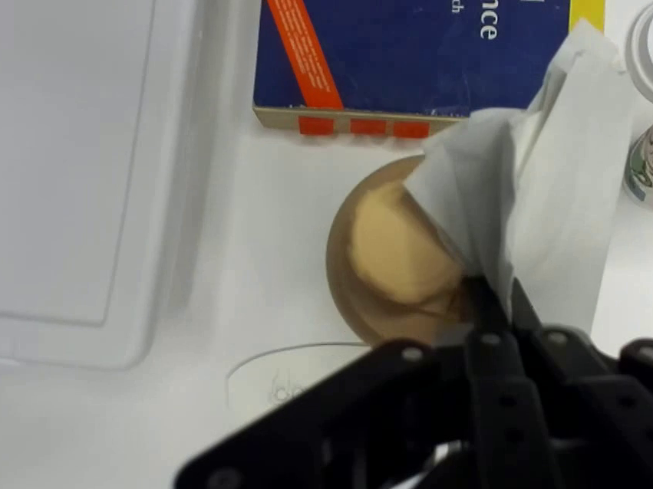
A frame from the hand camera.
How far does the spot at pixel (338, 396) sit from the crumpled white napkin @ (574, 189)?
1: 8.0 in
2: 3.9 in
2
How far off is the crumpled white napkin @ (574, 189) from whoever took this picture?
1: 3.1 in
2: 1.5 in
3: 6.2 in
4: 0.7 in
3
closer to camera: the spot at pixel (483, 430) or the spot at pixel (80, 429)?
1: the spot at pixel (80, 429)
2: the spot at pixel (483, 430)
2
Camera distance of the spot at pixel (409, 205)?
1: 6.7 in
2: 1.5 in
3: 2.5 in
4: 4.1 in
1
